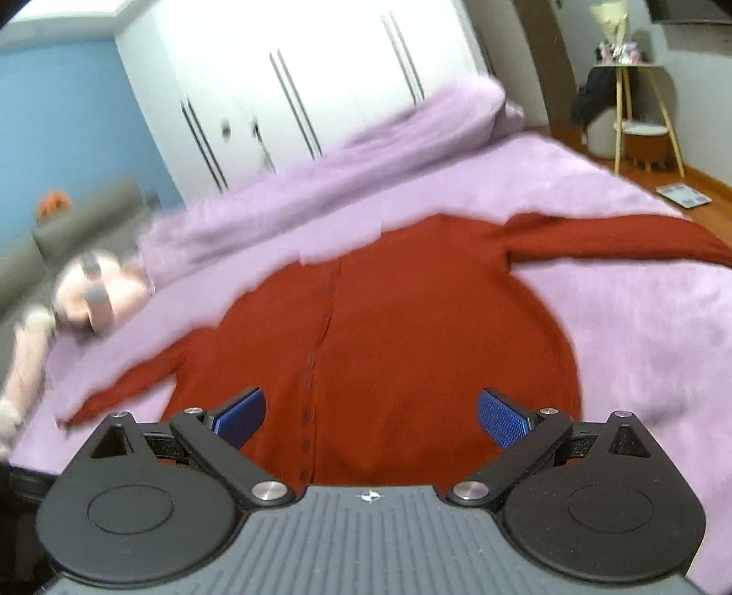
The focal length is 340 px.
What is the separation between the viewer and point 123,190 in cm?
158.1

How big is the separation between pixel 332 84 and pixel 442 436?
235.1cm

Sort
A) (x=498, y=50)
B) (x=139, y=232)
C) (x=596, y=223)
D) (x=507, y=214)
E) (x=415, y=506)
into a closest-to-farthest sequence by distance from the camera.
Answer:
(x=415, y=506)
(x=596, y=223)
(x=507, y=214)
(x=139, y=232)
(x=498, y=50)

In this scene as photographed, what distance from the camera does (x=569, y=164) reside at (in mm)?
603

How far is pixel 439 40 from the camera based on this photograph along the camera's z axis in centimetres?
166.5

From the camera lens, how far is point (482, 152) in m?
0.88

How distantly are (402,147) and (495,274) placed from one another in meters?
0.69

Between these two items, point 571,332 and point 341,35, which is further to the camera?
point 341,35

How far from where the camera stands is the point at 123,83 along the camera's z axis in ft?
5.68

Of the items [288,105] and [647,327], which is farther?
[288,105]

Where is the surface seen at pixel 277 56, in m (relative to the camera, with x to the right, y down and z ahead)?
(-0.639, -1.748, 1.789)

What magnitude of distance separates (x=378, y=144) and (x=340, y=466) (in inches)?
39.85

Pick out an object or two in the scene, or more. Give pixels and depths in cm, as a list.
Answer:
- folded lilac duvet (366, 174): 89.4 cm
- cardigan (412, 343): 34.0 cm

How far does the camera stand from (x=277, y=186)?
3.674 ft

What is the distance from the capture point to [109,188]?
1499 mm

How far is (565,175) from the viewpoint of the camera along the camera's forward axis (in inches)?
21.91

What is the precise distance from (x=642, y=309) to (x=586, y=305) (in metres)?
0.06

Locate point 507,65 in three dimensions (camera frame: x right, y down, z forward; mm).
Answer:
(1493, -2683, 2778)
